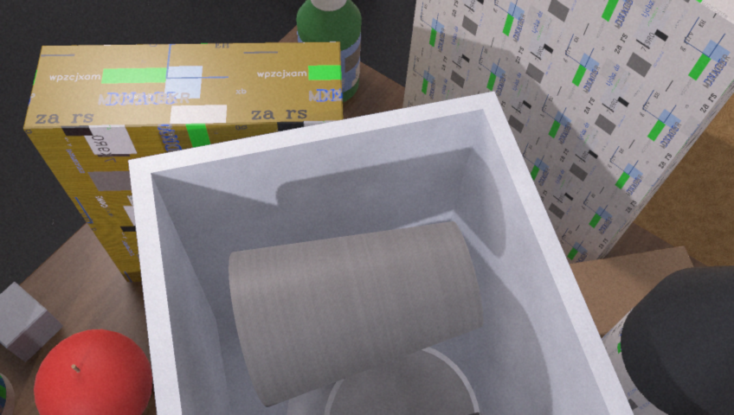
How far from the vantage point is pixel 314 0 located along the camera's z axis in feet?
1.852

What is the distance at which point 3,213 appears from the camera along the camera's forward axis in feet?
5.330

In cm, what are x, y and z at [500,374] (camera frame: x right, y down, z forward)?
(8.7, 10.9, 45.5)

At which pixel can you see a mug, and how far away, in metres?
(395, 390), 0.474 metres

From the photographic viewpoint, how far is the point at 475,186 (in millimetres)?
426

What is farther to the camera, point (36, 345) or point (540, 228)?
point (36, 345)

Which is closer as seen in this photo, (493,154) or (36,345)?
(493,154)

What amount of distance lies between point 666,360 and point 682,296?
0.033 metres

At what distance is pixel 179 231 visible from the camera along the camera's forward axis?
41.6 cm

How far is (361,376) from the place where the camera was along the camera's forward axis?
469mm

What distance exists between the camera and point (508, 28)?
429mm

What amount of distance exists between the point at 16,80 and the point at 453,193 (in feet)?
5.531

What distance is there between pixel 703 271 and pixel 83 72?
35.0cm

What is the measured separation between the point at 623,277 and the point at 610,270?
1.0 cm

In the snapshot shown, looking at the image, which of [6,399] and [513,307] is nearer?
[513,307]

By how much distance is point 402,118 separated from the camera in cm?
38.0

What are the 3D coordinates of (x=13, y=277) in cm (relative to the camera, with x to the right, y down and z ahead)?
(-78.0, 15.4, 155.0)

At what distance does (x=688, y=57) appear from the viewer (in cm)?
34.6
